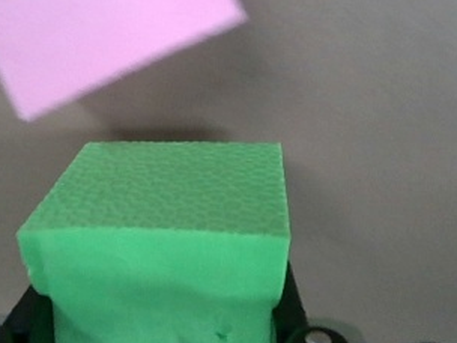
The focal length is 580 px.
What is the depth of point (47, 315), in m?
0.13
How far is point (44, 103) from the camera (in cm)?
14.0
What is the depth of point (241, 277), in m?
0.12
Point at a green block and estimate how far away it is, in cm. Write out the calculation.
Location: (157, 244)
Edges: (45, 293), (280, 293)
Apparent size = 280 - 45 = 235 px
Actual size ≈ 5.1 cm
Depth = focal length · actual size / apparent size = 580 · 5.1 / 235 = 12.6 cm
